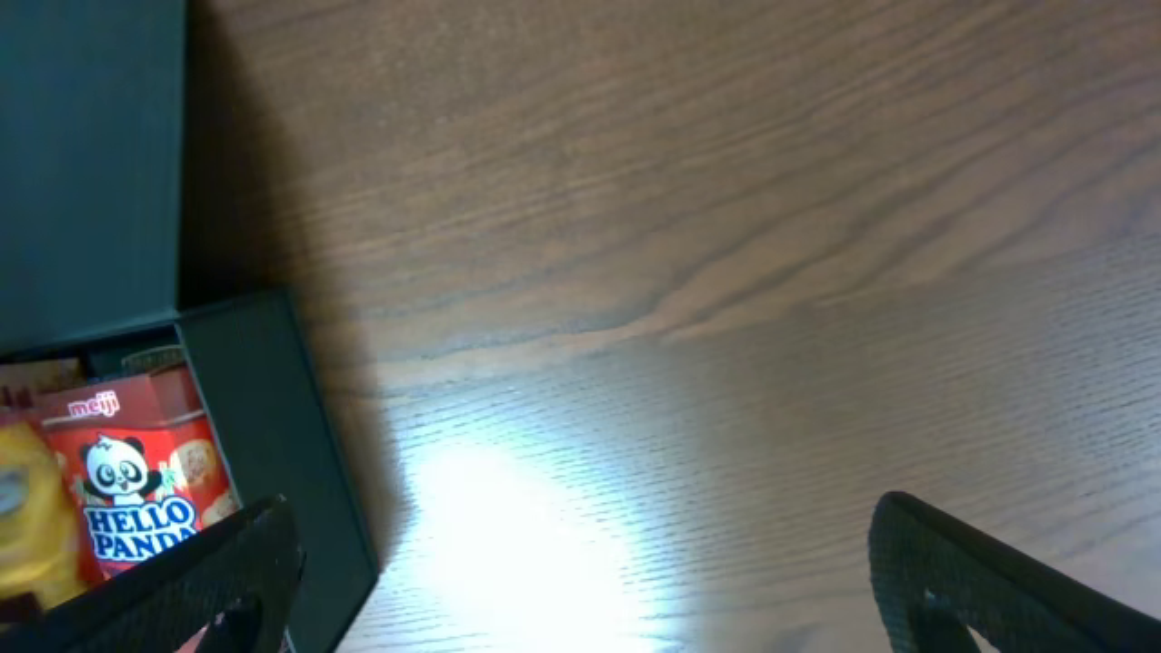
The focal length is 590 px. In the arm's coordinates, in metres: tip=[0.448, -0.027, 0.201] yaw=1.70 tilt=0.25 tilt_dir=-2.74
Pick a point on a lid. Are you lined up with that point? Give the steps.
Lid: pixel (91, 53)
Spot straight below the gripper: (606, 316)
Offset right in the image: about -0.239 m
Offset up in the image: about 0.124 m
Image right, in the arm's axes = (cos(yaw), sin(yaw)) = (cos(1.70), sin(1.70)) = (-0.129, 0.992)
Image up, in the arm's axes = (-sin(yaw), cos(yaw)) = (-0.992, -0.129)
Move = offset right * image right + offset up * image up = -0.239 * (-0.129, 0.992) + 0.124 * (-0.992, -0.129) = (-0.092, -0.253) m
Goal = tip + move = (0.448, -0.027) + (-0.092, -0.253) = (0.356, -0.280) m
Distance to move = sqrt((-0.092)^2 + (-0.253)^2) = 0.269 m
Lined up (within 0.02 m)? 0.269 >= 0.02, so no
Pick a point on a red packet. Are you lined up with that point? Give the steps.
Red packet: pixel (127, 427)
Spot straight below the gripper: (606, 316)
Offset right in the image: about -0.193 m
Offset up in the image: about -0.035 m
Image right, in the arm's axes = (cos(yaw), sin(yaw)) = (cos(1.70), sin(1.70)) = (-0.129, 0.992)
Image up, in the arm's axes = (-sin(yaw), cos(yaw)) = (-0.992, -0.129)
Move = offset right * image right + offset up * image up = -0.193 * (-0.129, 0.992) + (-0.035) * (-0.992, -0.129) = (0.060, -0.187) m
Goal = tip + move = (0.448, -0.027) + (0.060, -0.187) = (0.508, -0.214) m
Distance to move = sqrt(0.060^2 + (-0.187)^2) = 0.196 m
Lined up (within 0.02 m)? 0.196 >= 0.02, so no
